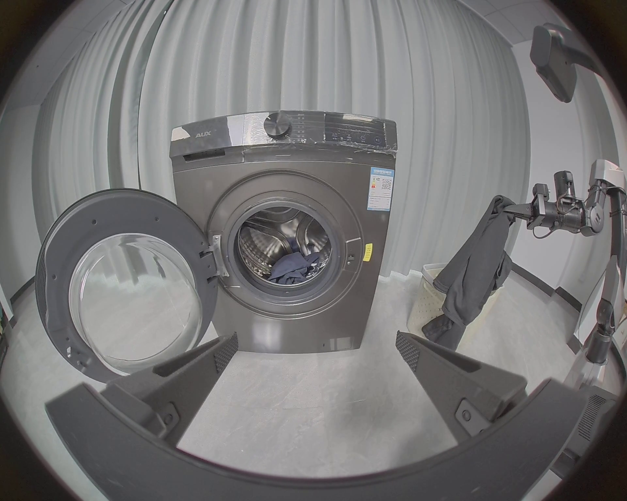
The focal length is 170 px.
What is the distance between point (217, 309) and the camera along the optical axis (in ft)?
1.727

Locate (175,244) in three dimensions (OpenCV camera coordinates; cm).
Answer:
(-30.9, -1.2, 31.5)

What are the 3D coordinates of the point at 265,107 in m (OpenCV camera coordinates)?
(-0.248, -0.753, 0.705)

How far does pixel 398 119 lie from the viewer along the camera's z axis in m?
0.789

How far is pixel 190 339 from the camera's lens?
1.005 ft

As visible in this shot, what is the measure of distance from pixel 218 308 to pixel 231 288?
0.339ft

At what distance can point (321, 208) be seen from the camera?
0.423 meters

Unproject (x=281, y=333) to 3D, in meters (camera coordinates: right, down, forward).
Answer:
(-0.116, 0.308, 0.583)

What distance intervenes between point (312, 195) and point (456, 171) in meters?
1.277

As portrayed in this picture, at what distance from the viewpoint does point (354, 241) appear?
18.15 inches

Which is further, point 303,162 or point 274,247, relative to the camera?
point 274,247

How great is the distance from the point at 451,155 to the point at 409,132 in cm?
39.4

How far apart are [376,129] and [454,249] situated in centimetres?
144.3

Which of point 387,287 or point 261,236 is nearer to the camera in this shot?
point 261,236

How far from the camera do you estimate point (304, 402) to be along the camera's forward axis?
0.462 m

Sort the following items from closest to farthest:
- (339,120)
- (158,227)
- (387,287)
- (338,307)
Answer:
(158,227) → (339,120) → (338,307) → (387,287)

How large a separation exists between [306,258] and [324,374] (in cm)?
49.0

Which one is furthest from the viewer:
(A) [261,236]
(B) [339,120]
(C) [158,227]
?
(A) [261,236]

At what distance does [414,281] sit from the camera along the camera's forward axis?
3.874 feet

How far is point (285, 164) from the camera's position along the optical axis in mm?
363

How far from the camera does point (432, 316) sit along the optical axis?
57.4cm

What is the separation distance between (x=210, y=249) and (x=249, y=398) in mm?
534

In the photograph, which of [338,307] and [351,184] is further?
[338,307]
